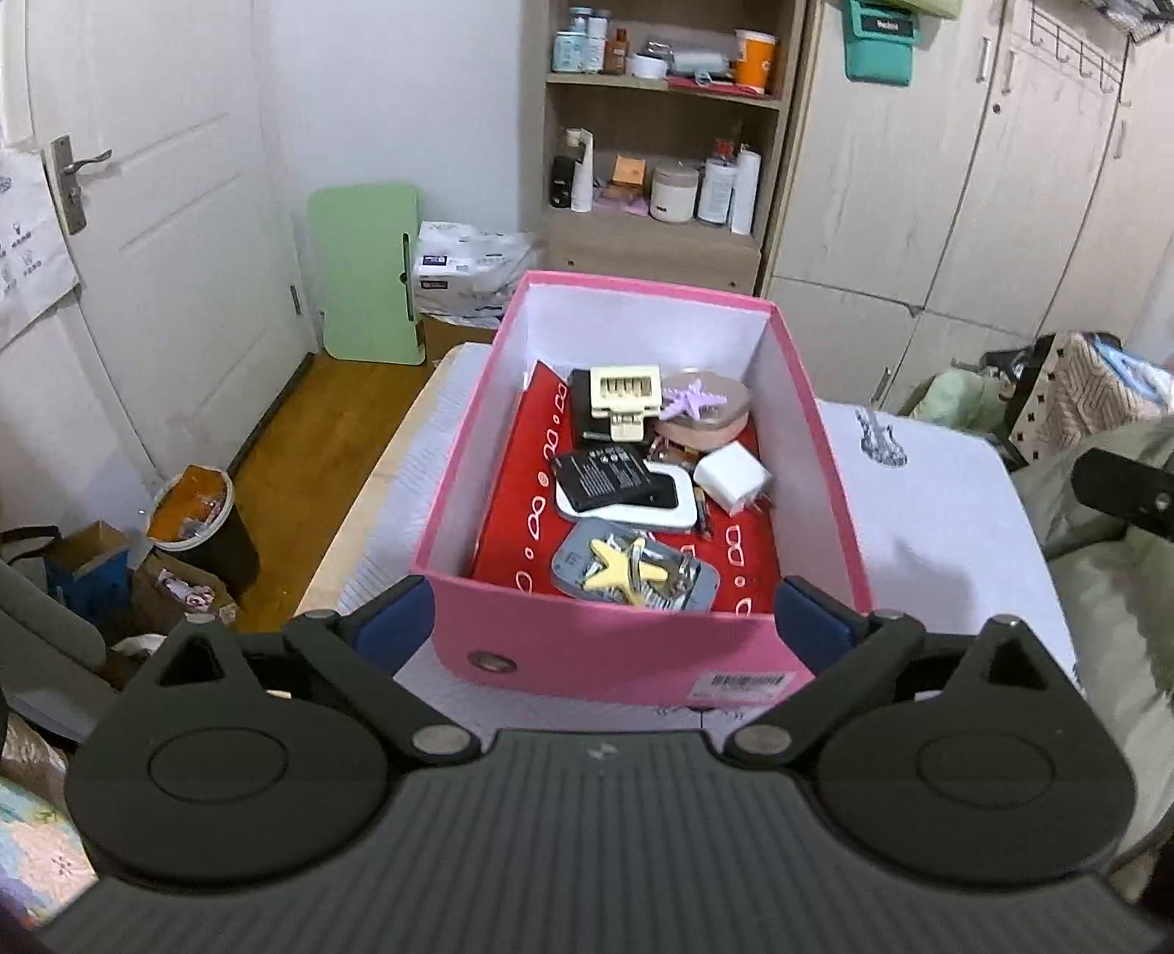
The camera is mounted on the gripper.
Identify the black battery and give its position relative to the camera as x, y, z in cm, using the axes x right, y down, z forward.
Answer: 0.0, 2.2, 38.1
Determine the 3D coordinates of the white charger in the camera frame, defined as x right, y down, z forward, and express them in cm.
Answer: 8.3, 2.3, 38.8
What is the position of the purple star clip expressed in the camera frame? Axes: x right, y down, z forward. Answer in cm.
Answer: 6.1, -3.4, 41.9
